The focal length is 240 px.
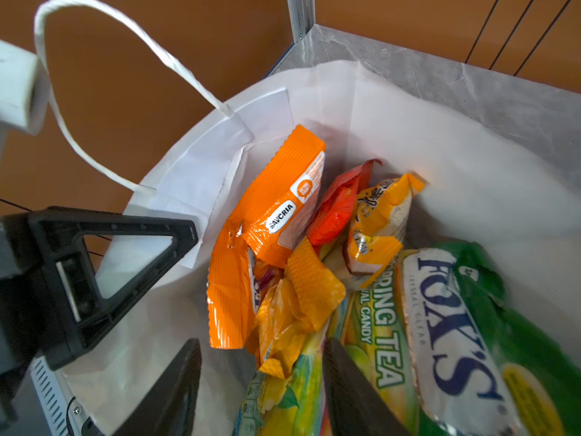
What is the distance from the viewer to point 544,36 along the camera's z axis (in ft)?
1.297

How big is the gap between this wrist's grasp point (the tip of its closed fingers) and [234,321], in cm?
3.9

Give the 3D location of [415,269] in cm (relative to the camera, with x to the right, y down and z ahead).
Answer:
(6.5, 2.5, 13.9)

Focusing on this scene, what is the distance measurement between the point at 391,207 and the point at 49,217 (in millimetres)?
174

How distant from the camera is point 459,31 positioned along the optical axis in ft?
1.453

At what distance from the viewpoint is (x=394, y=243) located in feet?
0.470

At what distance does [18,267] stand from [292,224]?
0.124 meters

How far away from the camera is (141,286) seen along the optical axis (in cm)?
12.8

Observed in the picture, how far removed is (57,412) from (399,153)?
0.577 m

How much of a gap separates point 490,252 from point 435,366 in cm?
7.0

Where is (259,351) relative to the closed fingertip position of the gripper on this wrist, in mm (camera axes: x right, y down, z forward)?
(-8, 25, 50)

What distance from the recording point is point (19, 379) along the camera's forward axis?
8.0 centimetres

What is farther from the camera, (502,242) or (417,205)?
(417,205)

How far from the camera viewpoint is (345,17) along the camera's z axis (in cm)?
52.7

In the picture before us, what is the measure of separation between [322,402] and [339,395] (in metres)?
0.051

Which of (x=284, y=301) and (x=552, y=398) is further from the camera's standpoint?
(x=284, y=301)

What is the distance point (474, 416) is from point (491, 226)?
0.268ft

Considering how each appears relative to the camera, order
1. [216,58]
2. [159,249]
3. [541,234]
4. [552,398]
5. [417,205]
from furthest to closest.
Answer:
[216,58]
[417,205]
[159,249]
[541,234]
[552,398]

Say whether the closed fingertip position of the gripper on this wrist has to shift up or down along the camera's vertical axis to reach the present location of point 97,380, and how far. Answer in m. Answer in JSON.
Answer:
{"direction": "down", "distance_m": 0.028}

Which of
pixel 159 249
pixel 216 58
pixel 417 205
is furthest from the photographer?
pixel 216 58

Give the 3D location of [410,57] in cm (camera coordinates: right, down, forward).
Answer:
(21.8, -27.8, 48.0)

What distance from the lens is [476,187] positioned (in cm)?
12.8

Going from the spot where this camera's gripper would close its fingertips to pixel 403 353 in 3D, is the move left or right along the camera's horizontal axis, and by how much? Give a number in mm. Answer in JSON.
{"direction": "right", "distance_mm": 61}

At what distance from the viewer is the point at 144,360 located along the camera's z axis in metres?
0.135

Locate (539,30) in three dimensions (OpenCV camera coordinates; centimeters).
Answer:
(35.2, -25.1, 39.3)

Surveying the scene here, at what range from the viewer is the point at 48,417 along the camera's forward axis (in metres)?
0.350
